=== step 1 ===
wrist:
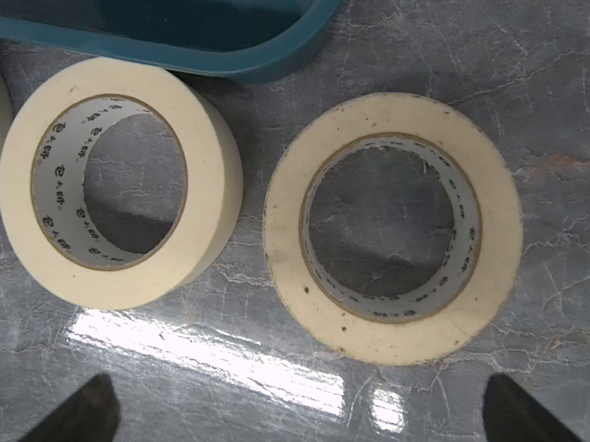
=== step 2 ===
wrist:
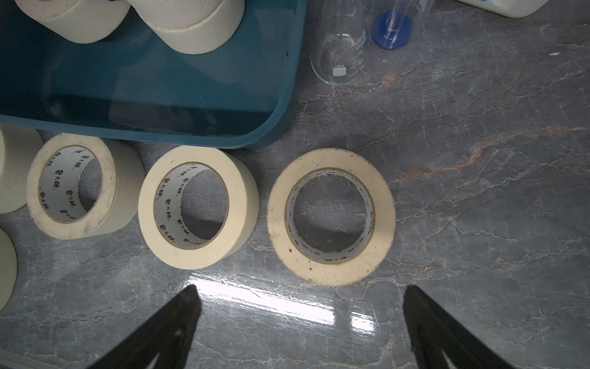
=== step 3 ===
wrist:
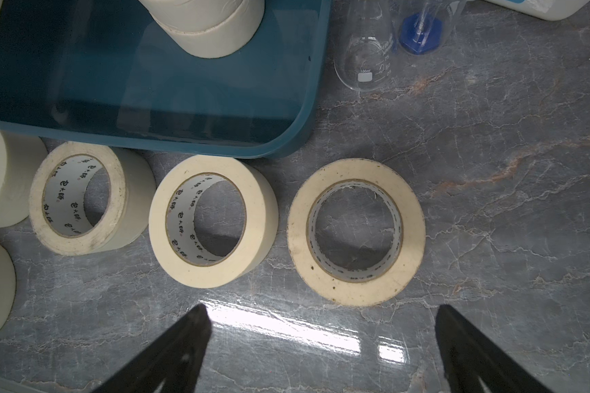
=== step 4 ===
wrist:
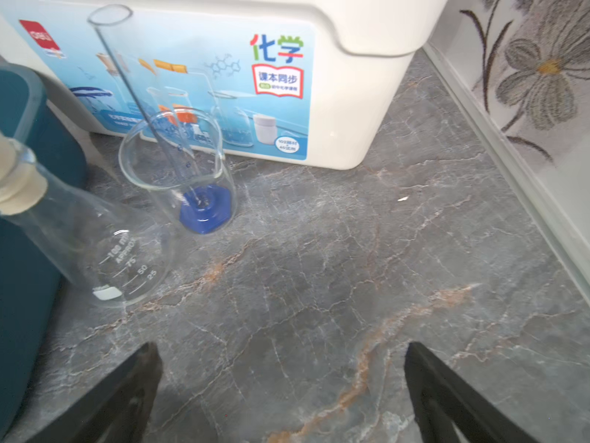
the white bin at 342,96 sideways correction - 0.036 m right
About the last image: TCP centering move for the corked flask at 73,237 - 0.102 m left, 0.024 m up
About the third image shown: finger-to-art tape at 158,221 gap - 0.198 m
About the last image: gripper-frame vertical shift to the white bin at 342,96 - 0.080 m up
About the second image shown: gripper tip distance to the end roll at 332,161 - 0.120 m
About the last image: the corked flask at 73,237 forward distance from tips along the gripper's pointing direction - 0.041 m
